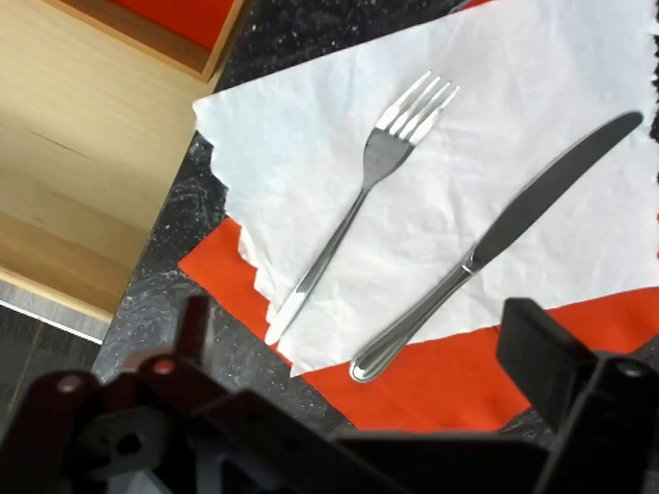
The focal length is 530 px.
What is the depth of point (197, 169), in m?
0.315
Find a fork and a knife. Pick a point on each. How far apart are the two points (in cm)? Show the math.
Fork: at (405, 124), depth ~ 29.9 cm
Knife: at (550, 184), depth ~ 31.0 cm
Offset across the image ~ 9.3 cm
Depth offset = 31.0 - 29.9 = 1.1 cm
Straight-line distance = sqrt(offset across the image**2 + depth offset**2) = sqrt(9.3**2 + 1.1**2) = 9.4 cm
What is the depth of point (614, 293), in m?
0.340
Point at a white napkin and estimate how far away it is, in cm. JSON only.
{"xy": [547, 60], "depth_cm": 28.2}
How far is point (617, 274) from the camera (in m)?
0.334
